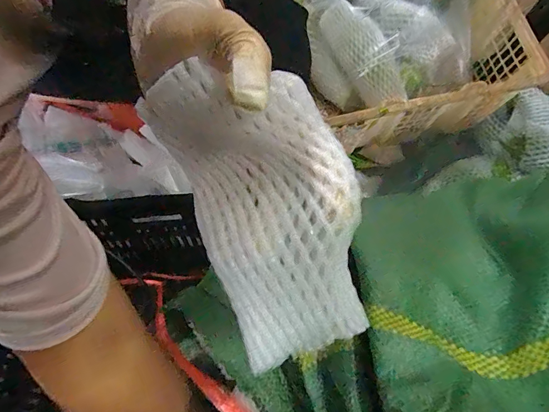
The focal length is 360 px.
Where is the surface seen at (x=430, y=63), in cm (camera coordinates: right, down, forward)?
(24.8, -22.8, 57.3)

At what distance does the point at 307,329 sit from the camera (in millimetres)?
182

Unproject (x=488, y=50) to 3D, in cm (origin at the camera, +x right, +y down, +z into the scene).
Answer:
(35.0, -25.3, 58.6)

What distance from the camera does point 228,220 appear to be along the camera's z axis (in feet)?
0.660

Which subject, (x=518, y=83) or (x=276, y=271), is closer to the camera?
(x=276, y=271)

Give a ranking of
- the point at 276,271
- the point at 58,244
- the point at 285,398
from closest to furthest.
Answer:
the point at 276,271 < the point at 58,244 < the point at 285,398

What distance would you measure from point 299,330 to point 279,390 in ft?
0.422

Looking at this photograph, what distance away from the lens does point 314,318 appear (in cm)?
18.2

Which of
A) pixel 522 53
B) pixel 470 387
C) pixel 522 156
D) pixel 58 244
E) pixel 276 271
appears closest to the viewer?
pixel 276 271

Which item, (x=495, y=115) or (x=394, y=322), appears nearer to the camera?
(x=394, y=322)

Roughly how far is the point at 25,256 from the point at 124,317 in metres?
0.107

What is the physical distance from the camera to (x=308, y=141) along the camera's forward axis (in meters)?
0.188

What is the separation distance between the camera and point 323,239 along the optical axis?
17.6cm

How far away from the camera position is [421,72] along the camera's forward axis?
57.6 centimetres

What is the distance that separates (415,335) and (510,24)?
21.54 inches

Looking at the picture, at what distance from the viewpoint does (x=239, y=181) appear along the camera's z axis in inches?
8.37

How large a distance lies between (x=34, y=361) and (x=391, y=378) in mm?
248

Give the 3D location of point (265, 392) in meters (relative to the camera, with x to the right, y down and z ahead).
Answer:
(-0.007, 0.143, 0.275)

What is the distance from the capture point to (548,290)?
0.232 m

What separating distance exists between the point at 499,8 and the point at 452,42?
3.31 inches

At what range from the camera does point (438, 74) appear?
57.4 cm

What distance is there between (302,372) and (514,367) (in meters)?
0.138

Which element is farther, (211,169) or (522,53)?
(522,53)
